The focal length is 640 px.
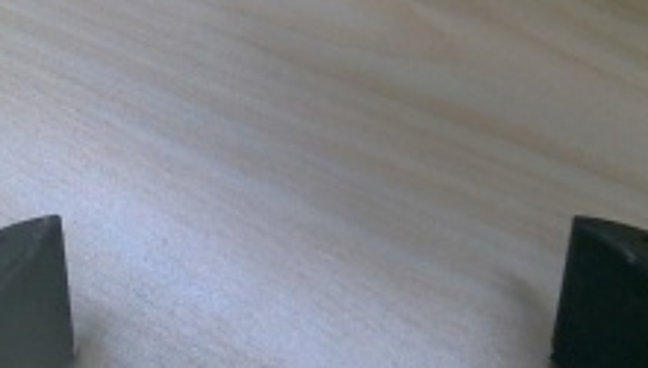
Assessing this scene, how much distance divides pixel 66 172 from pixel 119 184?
10 mm

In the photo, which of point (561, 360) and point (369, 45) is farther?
point (369, 45)

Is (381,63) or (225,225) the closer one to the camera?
(225,225)

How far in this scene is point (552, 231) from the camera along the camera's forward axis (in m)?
0.118

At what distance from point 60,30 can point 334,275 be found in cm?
7.9

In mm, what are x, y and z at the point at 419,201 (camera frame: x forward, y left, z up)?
(118, -17, -3)

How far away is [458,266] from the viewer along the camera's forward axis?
0.112 m

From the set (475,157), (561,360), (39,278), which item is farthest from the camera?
(475,157)

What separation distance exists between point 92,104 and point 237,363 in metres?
0.059

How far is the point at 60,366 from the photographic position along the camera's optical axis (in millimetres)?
95

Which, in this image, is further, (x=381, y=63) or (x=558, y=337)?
(x=381, y=63)

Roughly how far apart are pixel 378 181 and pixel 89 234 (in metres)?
0.053

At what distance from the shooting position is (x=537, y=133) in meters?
0.129

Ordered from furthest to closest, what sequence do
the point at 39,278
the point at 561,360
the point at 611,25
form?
the point at 611,25 → the point at 561,360 → the point at 39,278

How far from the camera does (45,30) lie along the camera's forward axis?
5.20 inches

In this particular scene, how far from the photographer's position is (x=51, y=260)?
3.06 inches

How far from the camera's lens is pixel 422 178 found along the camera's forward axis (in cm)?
12.1

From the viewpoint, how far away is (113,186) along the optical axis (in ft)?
0.374

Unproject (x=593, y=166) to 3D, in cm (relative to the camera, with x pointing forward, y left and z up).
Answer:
(12.6, -5.0, 0.3)

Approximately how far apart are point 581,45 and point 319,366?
0.293ft

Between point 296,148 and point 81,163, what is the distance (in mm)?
40

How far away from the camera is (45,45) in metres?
0.130

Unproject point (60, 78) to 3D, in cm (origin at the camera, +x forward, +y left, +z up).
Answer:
(12.6, 5.3, 2.2)
